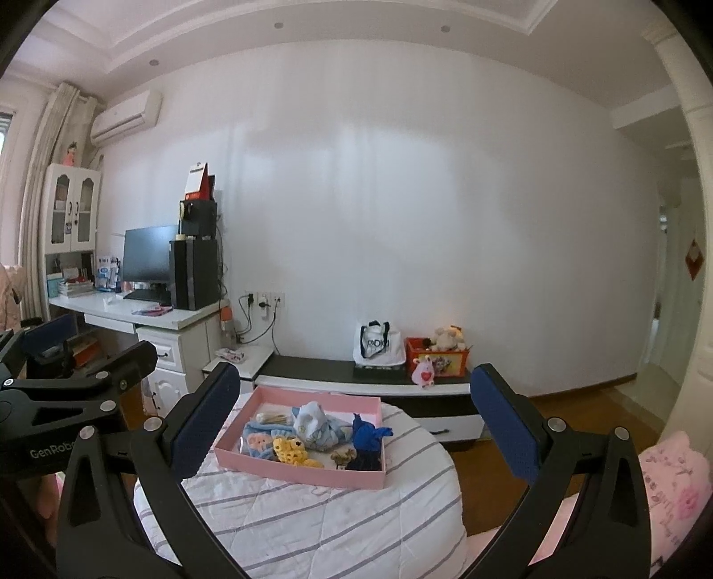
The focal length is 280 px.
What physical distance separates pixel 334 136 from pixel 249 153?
541 mm

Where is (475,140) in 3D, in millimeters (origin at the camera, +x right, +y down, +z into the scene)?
(766, -915, 1427)

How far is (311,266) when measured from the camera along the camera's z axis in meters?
1.597

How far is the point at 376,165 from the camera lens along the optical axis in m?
1.484

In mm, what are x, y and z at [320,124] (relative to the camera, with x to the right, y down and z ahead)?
(-195, -976, 1453)

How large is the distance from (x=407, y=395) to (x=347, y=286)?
0.699 meters

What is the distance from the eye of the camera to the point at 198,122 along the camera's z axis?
4.807ft

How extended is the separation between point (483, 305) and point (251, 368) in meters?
1.430

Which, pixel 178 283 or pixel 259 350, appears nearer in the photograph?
pixel 178 283

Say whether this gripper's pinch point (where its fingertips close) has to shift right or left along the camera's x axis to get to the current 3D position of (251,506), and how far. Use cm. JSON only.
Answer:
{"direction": "left", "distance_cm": 15.9}

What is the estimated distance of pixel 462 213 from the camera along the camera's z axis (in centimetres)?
150.9

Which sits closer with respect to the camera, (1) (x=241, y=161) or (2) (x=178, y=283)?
(2) (x=178, y=283)

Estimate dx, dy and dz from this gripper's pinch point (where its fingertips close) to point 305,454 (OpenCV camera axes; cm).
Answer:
(-8.0, 24.1, 26.5)

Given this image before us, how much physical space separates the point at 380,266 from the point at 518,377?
51.76 inches

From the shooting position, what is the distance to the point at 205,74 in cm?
139.7

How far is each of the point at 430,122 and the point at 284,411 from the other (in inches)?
65.60

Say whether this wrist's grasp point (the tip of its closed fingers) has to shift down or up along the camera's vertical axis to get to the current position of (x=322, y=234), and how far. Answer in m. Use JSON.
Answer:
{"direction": "up", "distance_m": 0.338}

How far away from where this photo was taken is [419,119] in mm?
1422

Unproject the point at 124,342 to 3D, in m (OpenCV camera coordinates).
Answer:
(-1.958, 0.478, 1.725)

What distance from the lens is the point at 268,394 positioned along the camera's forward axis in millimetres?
617

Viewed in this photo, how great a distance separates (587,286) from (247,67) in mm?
2972

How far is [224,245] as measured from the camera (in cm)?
159.9

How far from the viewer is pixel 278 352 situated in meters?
1.693

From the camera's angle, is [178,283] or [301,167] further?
[301,167]

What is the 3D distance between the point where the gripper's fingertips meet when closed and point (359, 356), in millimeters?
1452
